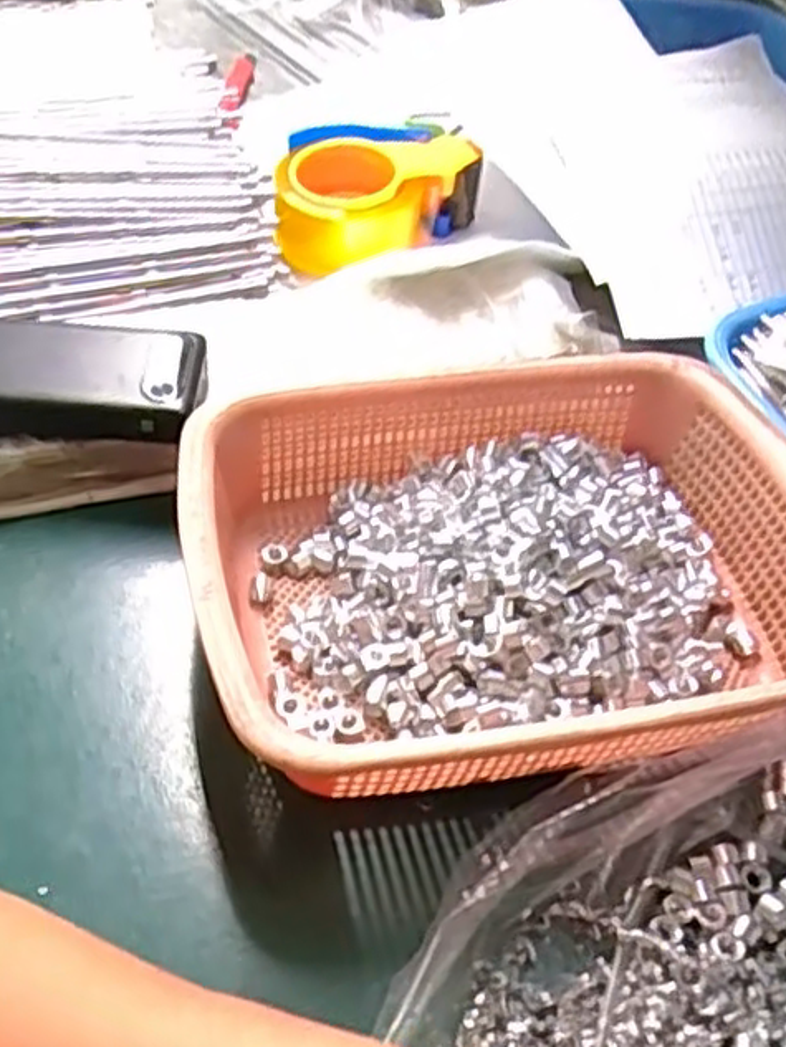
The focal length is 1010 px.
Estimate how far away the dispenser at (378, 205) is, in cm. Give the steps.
Edges: (274, 205), (475, 205)
Actual size ~ 14.5 cm
Size in the image = 475 - 274 = 201 px
Distance = focal length * actual size / size in the image = 1010 * 14.5 / 201 = 72.9 cm
